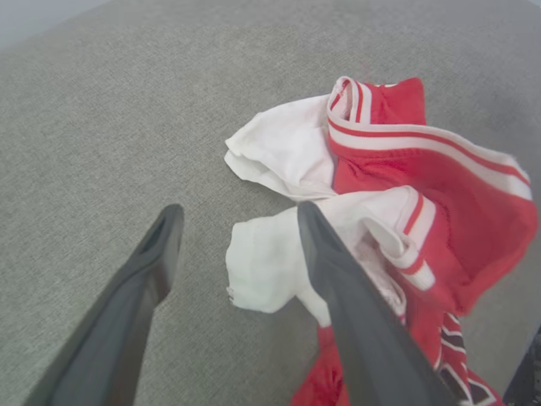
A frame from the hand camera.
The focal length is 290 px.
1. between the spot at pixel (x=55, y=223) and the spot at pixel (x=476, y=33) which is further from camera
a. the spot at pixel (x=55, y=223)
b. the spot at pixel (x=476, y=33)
b
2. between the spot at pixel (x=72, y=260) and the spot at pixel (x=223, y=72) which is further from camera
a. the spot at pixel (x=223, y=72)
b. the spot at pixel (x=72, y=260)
a
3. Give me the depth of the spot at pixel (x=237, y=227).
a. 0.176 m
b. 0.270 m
a
